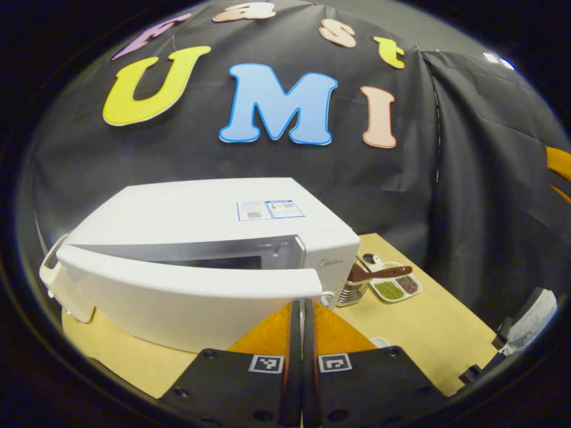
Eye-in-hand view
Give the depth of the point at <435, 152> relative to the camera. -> Approx. 68.6 cm
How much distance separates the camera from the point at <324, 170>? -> Approx. 64.7 cm
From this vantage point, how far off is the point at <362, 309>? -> Approx. 40.5 cm
